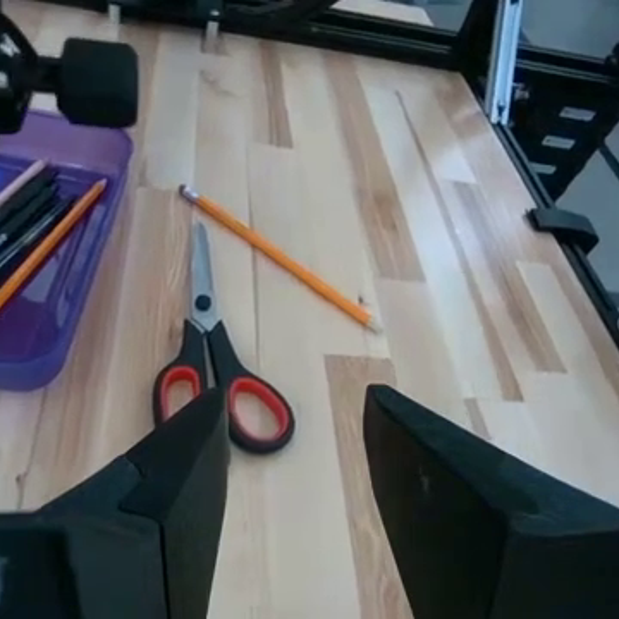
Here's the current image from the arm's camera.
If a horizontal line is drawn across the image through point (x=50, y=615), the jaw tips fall above it.
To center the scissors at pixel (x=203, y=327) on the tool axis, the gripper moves 4.0 centimeters to the left and 7.0 centimeters down.
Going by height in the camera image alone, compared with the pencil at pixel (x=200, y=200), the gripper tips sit lower.
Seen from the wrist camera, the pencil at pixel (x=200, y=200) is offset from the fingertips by 5.0 centimeters to the left.
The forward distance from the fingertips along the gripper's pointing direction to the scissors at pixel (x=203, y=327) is 22.5 centimeters.
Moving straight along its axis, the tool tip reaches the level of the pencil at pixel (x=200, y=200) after 33.2 centimeters.
